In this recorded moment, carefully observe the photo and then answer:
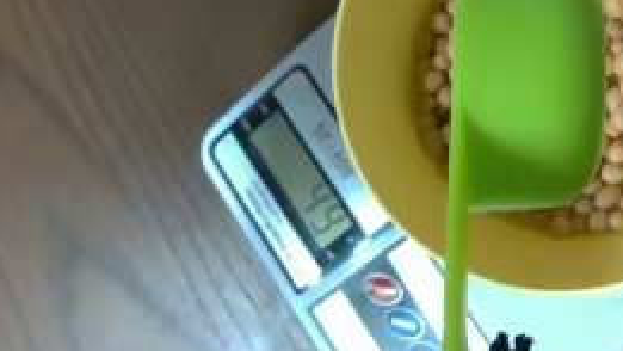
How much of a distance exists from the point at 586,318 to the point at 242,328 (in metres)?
0.143

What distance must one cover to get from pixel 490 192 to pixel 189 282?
0.776ft

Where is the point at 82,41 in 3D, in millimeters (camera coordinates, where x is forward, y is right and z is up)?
(353, -97, 58)

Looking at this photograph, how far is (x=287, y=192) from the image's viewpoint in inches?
11.54

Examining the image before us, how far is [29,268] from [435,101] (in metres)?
0.224

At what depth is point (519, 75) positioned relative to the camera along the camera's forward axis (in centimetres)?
11.2

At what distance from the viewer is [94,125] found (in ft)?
1.157

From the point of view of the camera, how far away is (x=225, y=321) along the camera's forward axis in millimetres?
328

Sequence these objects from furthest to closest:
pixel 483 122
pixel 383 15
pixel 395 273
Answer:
pixel 395 273
pixel 383 15
pixel 483 122

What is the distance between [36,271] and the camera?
37.0 cm

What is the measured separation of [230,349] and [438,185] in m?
0.142

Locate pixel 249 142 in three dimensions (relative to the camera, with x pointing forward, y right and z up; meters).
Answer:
(0.299, -0.022, 0.013)

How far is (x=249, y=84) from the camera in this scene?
31.8 centimetres

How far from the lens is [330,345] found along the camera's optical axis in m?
0.290

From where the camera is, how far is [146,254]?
1.127ft

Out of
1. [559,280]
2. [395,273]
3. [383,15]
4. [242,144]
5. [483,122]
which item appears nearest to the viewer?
[483,122]

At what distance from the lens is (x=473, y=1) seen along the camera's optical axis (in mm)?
116

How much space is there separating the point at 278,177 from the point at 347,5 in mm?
99

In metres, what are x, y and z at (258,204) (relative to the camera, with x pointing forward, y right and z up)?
(0.300, -0.018, -0.011)

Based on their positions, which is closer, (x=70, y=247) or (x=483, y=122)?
(x=483, y=122)

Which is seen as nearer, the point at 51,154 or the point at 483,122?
the point at 483,122

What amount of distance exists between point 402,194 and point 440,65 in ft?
0.143
